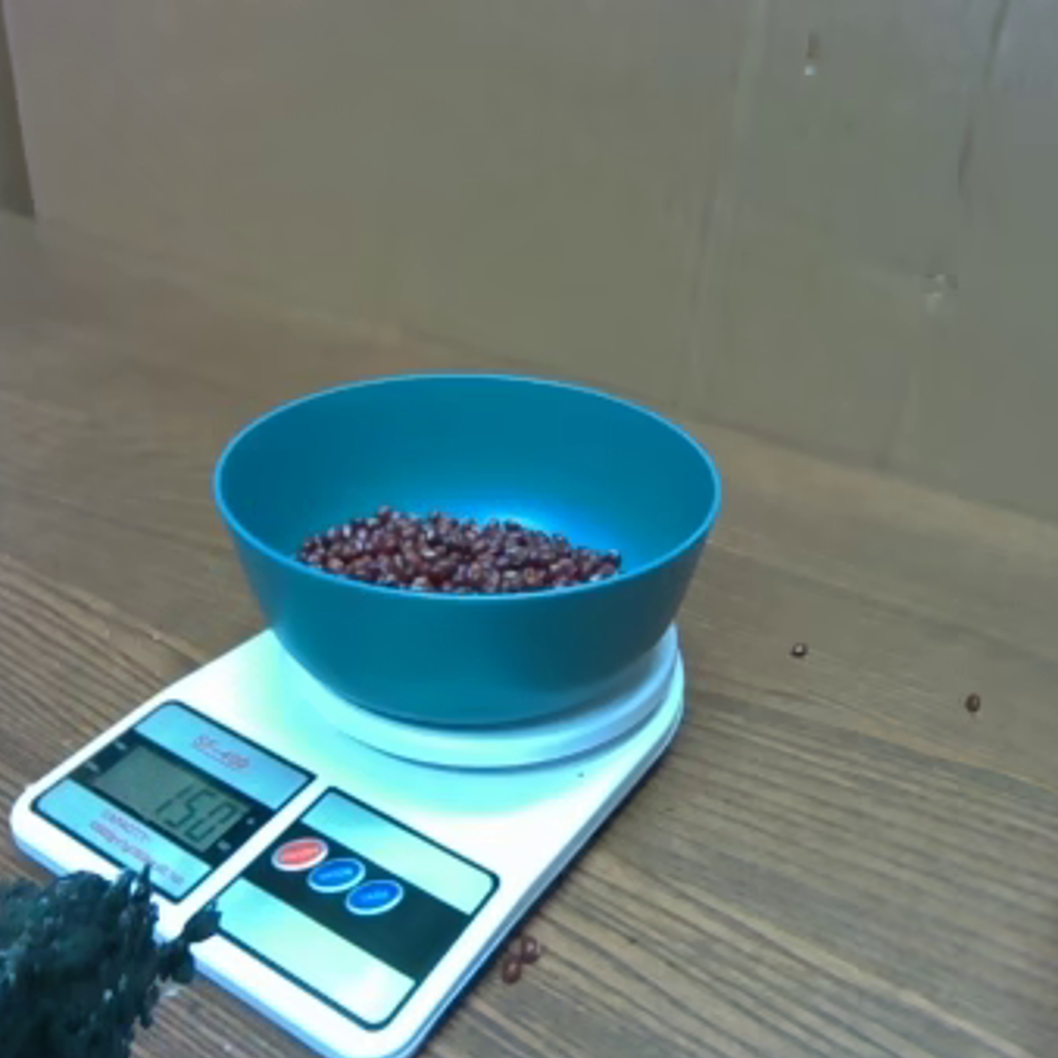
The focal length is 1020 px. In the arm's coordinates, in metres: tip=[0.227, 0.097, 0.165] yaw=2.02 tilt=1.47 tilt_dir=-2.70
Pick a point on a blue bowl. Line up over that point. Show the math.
Blue bowl: at (482, 447)
Where the gripper would land: below the picture
Offset right in the picture ≈ -0.061 m
Offset up in the picture ≈ 0.322 m
Picture right, in the arm's axes = (cos(yaw), sin(yaw)) = (cos(2.02), sin(2.02)) = (-0.434, 0.901)
Picture up, in the arm's axes = (-sin(yaw), cos(yaw)) = (-0.901, -0.434)
Move = offset right × picture right + offset up × picture up = -0.061 × (-0.434, 0.901) + 0.322 × (-0.901, -0.434) = (-0.264, -0.195) m
Target = tip + move = (0.227, 0.097) + (-0.264, -0.195) = (-0.037, -0.098) m
Length of the move = √((-0.264)² + (-0.195)²) = 0.328 m
Lined up to begin with (within 0.02 m)? 0.328 ≥ 0.02, so no
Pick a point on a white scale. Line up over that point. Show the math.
White scale: at (369, 831)
Where the gripper would land: below the picture
Offset right in the picture ≈ -0.068 m
Offset up in the picture ≈ 0.157 m
Picture right, in the arm's axes = (cos(yaw), sin(yaw)) = (cos(2.02), sin(2.02)) = (-0.434, 0.901)
Picture up, in the arm's axes = (-sin(yaw), cos(yaw)) = (-0.901, -0.434)
Move = offset right × picture right + offset up × picture up = -0.068 × (-0.434, 0.901) + 0.157 × (-0.901, -0.434) = (-0.112, -0.129) m
Target = tip + move = (0.227, 0.097) + (-0.112, -0.129) = (0.115, -0.032) m
Length of the move = √((-0.112)² + (-0.129)²) = 0.171 m
Lined up to begin with (within 0.02 m)? 0.171 ≥ 0.02, so no
